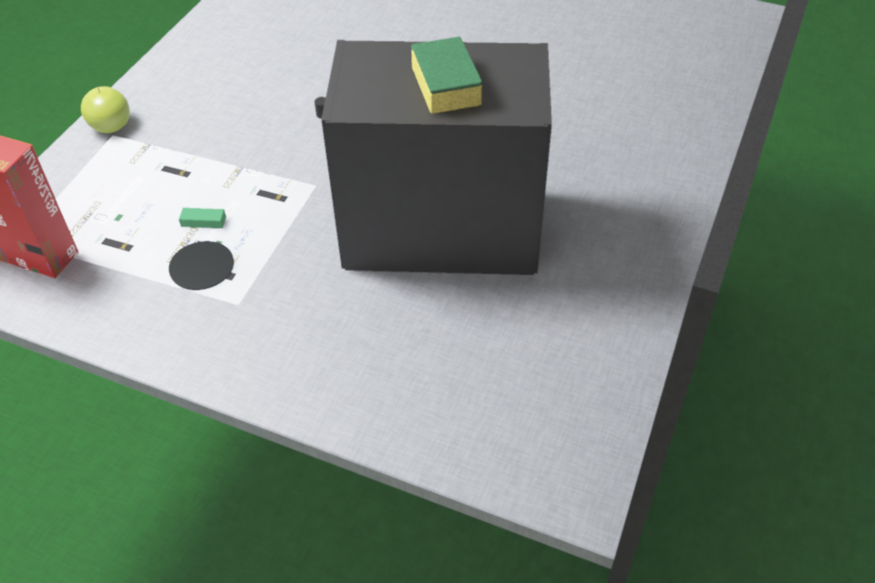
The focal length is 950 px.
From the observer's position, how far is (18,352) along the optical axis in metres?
2.34

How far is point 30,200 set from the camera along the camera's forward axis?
1318 millimetres

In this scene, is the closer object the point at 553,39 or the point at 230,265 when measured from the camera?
the point at 230,265

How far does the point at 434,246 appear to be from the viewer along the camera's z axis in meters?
1.37

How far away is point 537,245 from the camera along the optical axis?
136.4cm

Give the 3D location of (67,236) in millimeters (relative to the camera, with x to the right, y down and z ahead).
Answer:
(-550, -82, 1416)

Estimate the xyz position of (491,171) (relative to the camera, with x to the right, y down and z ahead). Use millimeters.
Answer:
(72, -158, 1257)

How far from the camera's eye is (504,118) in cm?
120.6

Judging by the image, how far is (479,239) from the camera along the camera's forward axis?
53.34 inches

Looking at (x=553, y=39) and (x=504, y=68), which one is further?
(x=553, y=39)

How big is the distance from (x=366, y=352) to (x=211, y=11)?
91.2 cm

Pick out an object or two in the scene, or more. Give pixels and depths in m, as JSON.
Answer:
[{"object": "block", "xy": [202, 218], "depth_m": 1.470}, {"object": "sponge", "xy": [447, 75], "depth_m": 1.205}]

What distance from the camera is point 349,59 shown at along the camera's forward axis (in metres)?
1.29

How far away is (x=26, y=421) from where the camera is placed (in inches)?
86.91

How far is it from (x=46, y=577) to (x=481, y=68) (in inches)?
55.69

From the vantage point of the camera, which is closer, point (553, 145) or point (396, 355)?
point (396, 355)

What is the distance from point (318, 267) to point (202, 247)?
0.18 metres

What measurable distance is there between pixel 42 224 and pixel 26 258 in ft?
0.26
